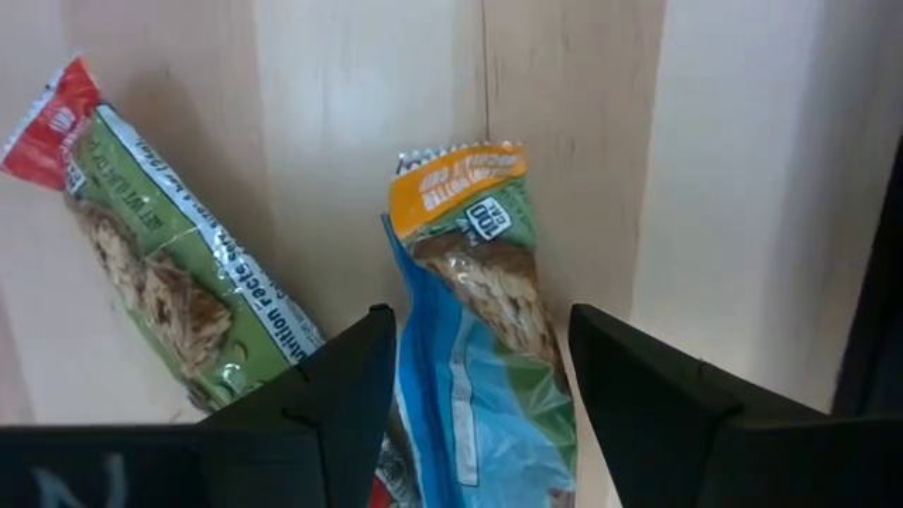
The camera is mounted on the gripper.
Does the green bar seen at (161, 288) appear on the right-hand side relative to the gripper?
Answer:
no
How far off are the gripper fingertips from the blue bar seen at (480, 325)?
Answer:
18 mm
